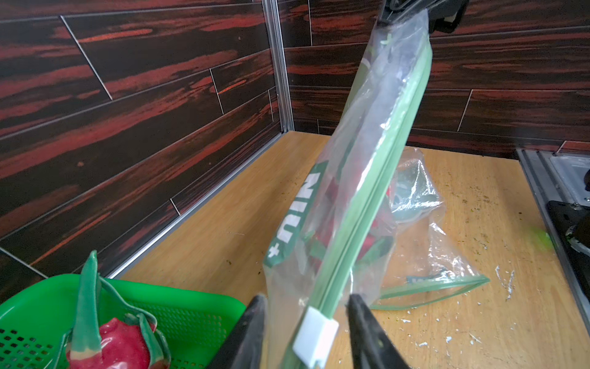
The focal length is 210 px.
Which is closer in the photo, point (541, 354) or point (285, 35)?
point (541, 354)

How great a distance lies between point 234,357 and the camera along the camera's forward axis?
61mm

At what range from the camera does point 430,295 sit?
31.6 centimetres

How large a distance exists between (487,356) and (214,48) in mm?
736

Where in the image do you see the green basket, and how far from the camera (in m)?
(191,294), 0.256 m

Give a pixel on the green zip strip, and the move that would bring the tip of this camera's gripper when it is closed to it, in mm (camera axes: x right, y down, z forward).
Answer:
[376, 178], offset (37, -54, 8)

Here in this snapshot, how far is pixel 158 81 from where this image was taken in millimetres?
419

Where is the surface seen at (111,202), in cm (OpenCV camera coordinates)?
(-36.4, 2.7, 39.3)

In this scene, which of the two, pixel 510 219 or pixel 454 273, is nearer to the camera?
pixel 454 273

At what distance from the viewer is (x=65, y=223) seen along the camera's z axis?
13.51 inches

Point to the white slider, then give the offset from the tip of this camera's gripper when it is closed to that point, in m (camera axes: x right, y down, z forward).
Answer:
[316, 338], offset (0.005, 0.005, -0.015)

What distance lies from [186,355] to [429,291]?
0.364 metres

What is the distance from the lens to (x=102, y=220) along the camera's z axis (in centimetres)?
38.6

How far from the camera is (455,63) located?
20.56 inches

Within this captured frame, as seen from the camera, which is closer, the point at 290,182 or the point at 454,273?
the point at 454,273

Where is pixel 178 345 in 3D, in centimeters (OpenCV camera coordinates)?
(-17.6, 21.0, 29.2)

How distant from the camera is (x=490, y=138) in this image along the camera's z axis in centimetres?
57.8

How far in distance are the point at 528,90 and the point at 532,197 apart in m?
0.249

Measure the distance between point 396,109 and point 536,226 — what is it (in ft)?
1.594

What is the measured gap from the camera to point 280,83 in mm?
755
